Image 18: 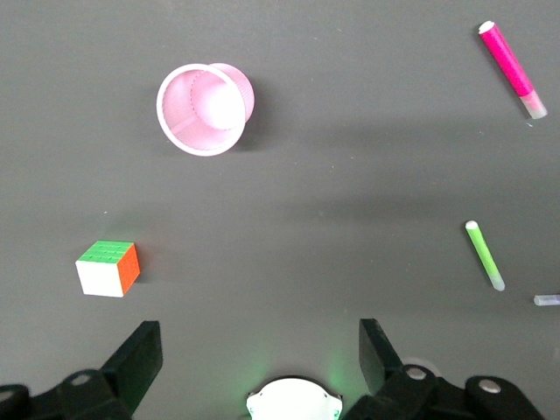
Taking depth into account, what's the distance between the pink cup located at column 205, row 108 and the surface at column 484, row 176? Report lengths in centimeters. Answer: 37.4 centimeters.
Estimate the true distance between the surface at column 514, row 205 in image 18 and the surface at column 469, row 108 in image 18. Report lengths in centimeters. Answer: 15.6 centimeters.
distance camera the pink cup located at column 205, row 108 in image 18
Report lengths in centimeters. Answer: 42.7 centimeters.
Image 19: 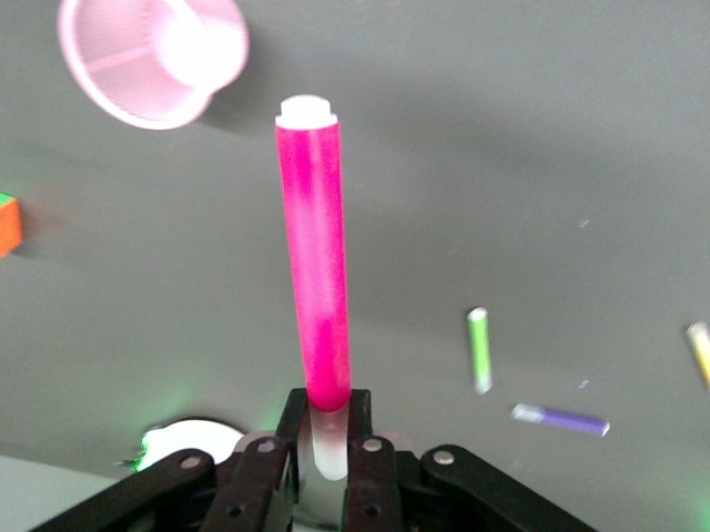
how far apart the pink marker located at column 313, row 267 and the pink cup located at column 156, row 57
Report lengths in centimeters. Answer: 32.0 centimeters.
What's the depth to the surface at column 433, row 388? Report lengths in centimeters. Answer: 56.7 centimeters.
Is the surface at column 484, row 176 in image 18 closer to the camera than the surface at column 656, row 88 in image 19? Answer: Nope.
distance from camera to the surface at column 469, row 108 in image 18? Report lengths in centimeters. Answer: 41.0 centimeters.
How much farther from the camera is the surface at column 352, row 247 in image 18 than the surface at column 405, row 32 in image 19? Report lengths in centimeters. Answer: 17.8 centimeters.
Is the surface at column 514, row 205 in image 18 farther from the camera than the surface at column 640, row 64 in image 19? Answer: Yep.
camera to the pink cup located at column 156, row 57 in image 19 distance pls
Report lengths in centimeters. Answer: 34.5 centimeters.
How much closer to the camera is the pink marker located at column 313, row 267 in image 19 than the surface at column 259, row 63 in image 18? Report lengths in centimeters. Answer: 28.1 centimeters.
